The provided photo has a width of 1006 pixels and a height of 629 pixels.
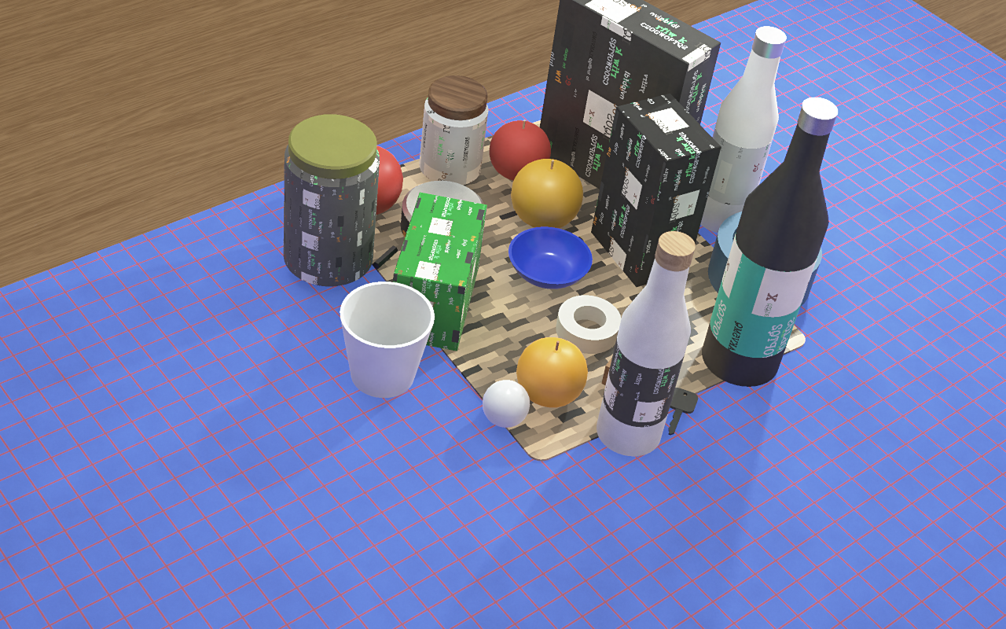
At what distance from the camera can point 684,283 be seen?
4.020 feet

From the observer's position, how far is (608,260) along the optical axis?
5.022 ft

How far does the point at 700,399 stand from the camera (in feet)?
4.619

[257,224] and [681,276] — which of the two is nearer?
[681,276]

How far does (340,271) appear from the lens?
1.439 m

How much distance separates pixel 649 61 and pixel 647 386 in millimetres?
367

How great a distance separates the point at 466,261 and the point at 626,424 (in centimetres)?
21.4

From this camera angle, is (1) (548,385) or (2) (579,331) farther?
(2) (579,331)

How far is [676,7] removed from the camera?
352.3cm

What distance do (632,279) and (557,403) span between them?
0.212 metres

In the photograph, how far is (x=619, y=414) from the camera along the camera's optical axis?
4.312 feet

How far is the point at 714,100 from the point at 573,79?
0.268 m

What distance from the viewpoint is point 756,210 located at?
130.3cm

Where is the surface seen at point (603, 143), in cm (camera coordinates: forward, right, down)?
(157.2, 10.6, -18.0)

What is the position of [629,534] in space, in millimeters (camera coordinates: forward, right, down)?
(1284, 109, 189)

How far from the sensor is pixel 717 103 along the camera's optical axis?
175.5cm

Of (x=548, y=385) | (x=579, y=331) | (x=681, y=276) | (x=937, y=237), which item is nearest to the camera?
(x=681, y=276)
